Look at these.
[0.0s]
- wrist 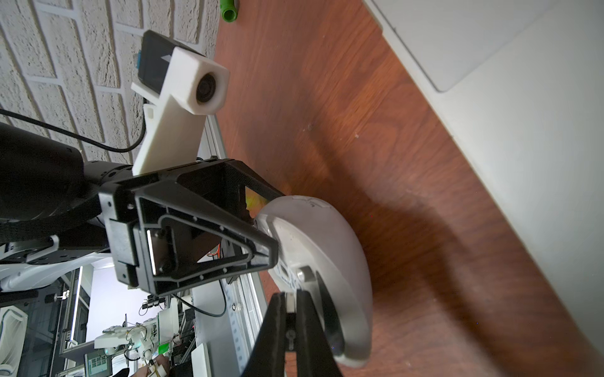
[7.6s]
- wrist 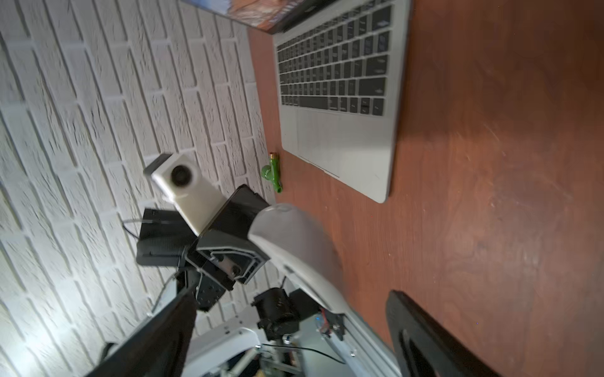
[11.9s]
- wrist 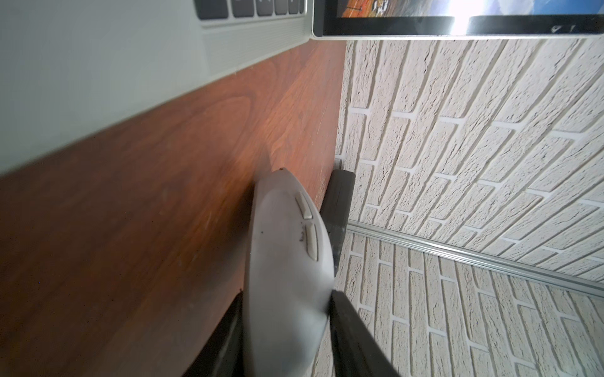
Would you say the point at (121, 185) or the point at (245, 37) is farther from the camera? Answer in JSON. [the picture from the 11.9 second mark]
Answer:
{"value": "point at (245, 37)"}
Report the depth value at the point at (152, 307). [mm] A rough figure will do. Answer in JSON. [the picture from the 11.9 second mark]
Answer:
{"value_mm": 81}
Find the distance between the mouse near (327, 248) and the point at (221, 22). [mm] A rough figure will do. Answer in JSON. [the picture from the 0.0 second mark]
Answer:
{"value_mm": 371}
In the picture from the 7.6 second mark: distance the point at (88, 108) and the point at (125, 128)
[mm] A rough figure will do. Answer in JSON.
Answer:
{"value_mm": 86}
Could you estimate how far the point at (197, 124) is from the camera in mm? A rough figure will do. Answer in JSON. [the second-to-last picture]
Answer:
{"value_mm": 638}
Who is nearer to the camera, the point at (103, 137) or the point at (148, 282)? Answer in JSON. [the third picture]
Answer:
{"value": "point at (103, 137)"}
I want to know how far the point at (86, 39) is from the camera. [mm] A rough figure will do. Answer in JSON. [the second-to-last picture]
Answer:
{"value_mm": 516}
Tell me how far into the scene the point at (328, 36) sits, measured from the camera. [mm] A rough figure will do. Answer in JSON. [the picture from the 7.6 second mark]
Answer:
{"value_mm": 263}
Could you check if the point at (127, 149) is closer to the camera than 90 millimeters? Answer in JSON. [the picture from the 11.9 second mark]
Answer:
{"value": true}
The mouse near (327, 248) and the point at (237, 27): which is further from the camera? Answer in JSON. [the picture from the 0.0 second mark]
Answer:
{"value": "point at (237, 27)"}
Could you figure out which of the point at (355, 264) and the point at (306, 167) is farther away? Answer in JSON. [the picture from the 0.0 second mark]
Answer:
{"value": "point at (306, 167)"}
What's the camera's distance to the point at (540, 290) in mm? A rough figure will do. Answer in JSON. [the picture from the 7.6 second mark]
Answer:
{"value_mm": 145}
